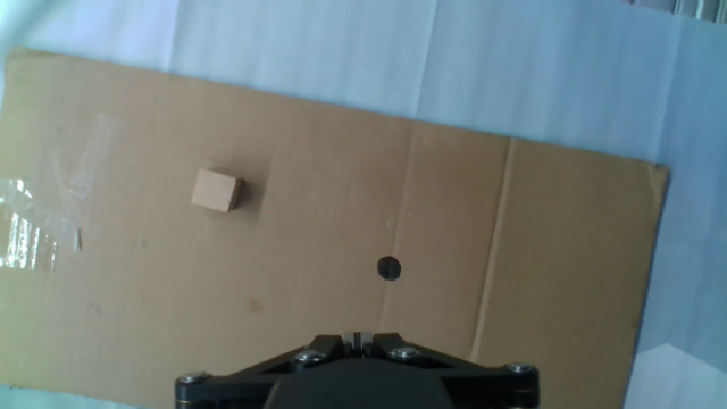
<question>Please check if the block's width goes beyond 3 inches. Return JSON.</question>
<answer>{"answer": false}</answer>
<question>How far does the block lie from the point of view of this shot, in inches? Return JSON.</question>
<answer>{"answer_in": 16.8}</answer>
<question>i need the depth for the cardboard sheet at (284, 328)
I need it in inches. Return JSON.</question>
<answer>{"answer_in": 17.7}</answer>
